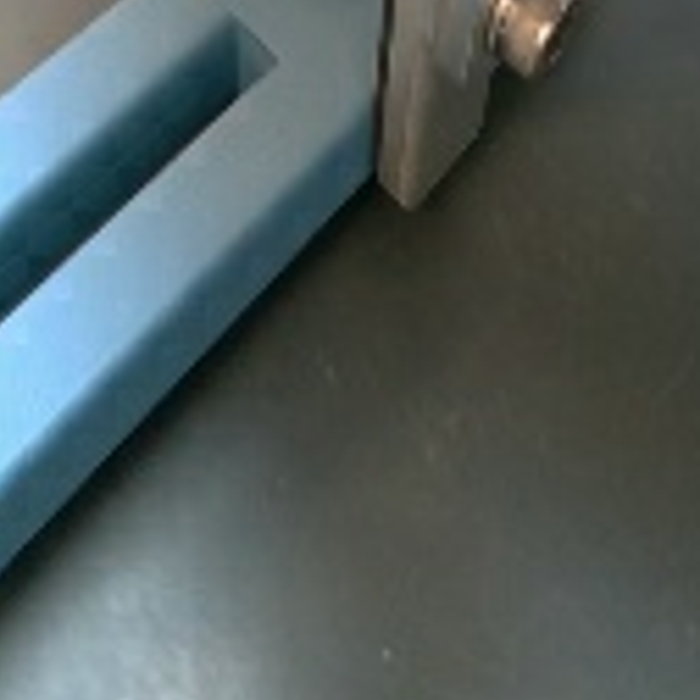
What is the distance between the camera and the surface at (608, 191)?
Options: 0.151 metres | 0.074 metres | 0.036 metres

0.151 metres

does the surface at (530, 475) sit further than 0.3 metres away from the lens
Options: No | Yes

No

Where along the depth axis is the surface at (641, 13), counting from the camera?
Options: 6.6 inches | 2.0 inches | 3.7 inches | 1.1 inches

6.6 inches

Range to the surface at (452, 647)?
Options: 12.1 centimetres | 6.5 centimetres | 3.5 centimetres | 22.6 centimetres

12.1 centimetres

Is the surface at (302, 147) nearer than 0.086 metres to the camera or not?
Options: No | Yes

No

